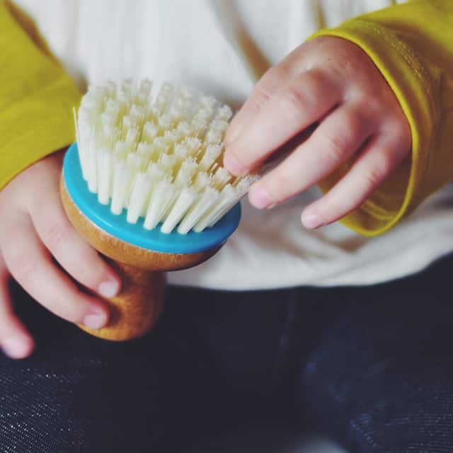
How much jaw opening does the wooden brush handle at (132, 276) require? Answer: 2.4 inches.
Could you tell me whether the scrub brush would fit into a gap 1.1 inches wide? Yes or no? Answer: No.
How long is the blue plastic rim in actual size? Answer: 2.1 inches.
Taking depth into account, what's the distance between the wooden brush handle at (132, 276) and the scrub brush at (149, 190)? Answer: 1.9 inches.
